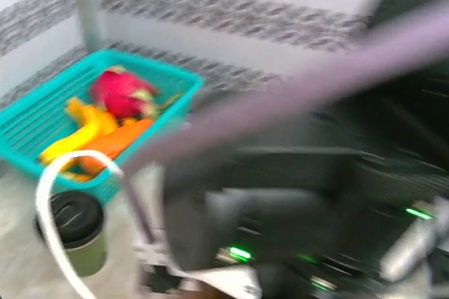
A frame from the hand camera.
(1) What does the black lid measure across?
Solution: About 5.8 cm across.
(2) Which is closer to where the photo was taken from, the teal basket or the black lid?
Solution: Looks like the black lid.
